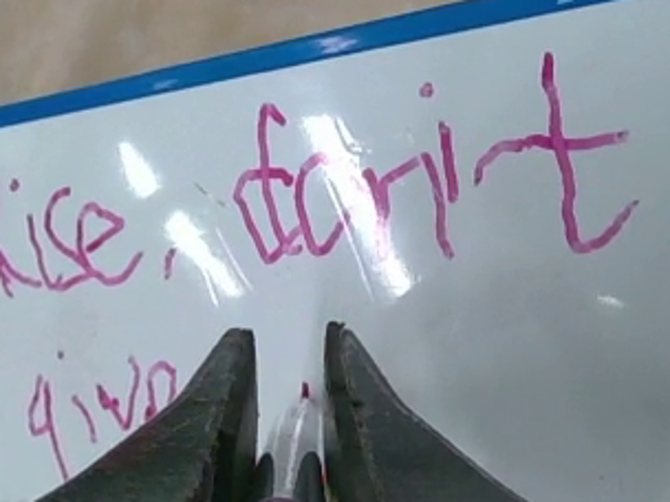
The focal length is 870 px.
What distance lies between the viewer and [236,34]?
407mm

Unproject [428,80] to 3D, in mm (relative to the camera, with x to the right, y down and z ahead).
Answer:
(19, -36, 180)

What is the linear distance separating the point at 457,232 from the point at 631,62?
50 mm

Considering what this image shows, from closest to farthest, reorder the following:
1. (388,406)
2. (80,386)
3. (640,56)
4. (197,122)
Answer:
1. (388,406)
2. (640,56)
3. (197,122)
4. (80,386)

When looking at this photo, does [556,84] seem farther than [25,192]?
No

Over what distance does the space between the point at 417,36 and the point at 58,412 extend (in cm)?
16.3

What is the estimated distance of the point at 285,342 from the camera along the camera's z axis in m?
0.217

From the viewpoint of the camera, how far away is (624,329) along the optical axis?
17.7cm

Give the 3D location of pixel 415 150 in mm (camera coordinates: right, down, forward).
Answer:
(17, -22, 186)

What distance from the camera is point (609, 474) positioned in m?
0.188

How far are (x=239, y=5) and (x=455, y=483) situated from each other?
1.183ft

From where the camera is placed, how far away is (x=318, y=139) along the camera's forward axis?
0.195 metres

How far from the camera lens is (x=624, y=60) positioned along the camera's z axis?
16.2cm

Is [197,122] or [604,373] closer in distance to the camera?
[604,373]

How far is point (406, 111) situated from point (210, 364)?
0.266 ft

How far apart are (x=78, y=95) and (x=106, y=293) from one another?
0.055 meters

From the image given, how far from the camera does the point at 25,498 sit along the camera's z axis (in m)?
0.284

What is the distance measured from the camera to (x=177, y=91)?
208mm

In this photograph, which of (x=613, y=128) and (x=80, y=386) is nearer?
(x=613, y=128)

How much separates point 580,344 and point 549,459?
0.029m

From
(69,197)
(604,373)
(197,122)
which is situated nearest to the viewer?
(604,373)

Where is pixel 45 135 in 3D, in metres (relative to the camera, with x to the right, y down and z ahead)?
(-0.079, -0.031, 0.231)

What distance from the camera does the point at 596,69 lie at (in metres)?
0.164
